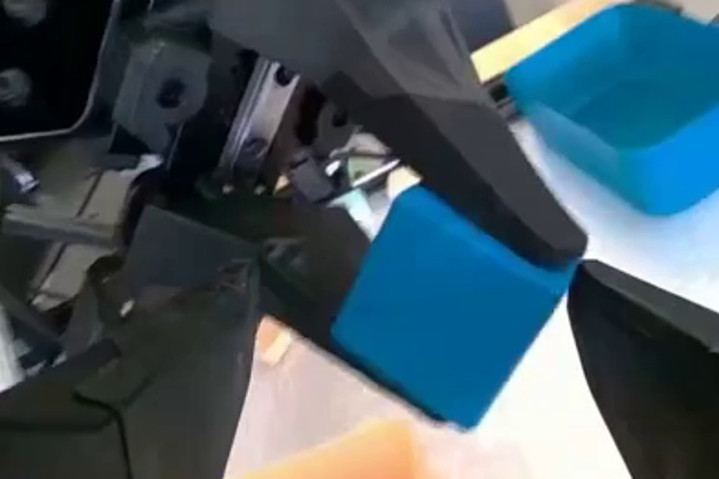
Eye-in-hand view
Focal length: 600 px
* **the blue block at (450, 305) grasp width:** 3 centimeters
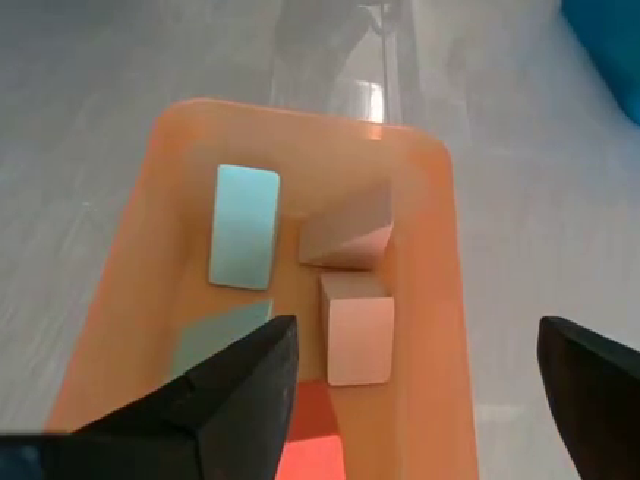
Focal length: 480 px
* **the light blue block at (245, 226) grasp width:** 3 centimeters
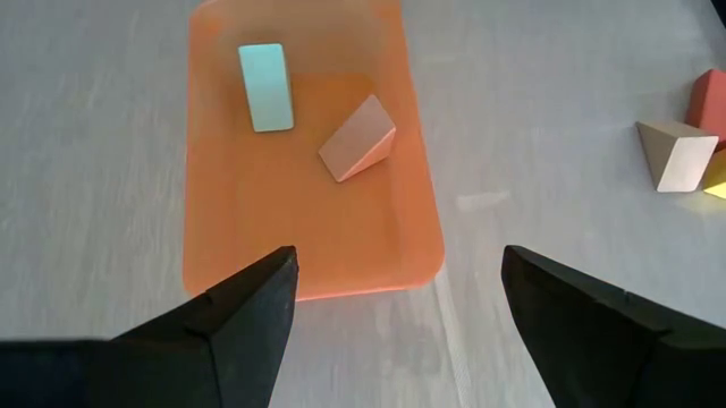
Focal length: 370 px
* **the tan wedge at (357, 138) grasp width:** 4 centimeters
